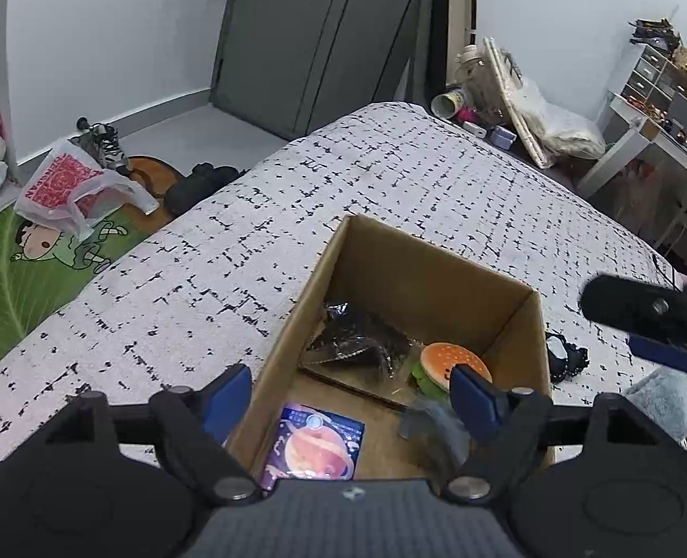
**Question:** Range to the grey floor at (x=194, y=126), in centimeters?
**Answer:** 135.9cm

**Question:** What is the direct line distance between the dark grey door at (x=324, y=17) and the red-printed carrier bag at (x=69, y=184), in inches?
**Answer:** 37.2in

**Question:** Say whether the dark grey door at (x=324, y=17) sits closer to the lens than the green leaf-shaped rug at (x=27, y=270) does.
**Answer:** No

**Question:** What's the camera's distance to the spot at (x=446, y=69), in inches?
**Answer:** 31.1in

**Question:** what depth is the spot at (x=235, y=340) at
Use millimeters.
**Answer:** 281mm

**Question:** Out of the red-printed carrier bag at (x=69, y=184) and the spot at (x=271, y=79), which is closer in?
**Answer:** The red-printed carrier bag at (x=69, y=184)

